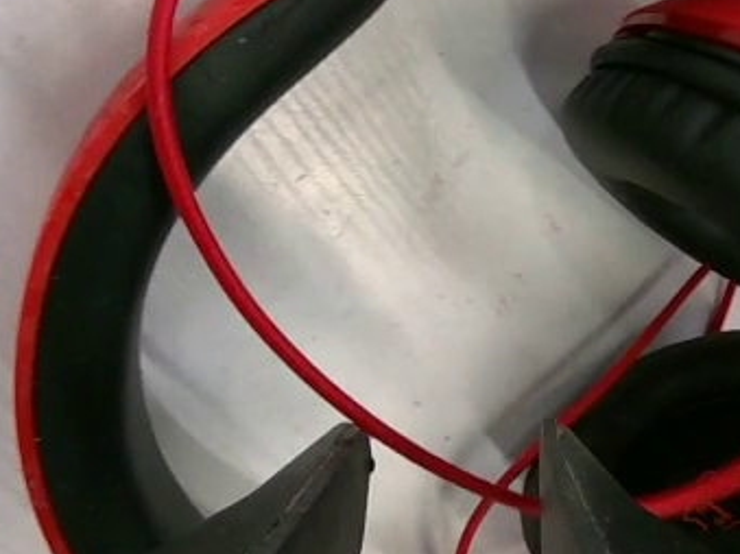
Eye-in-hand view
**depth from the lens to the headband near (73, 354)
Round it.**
~13 cm

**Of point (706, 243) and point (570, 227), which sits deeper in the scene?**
point (570, 227)

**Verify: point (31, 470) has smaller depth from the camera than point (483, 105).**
yes

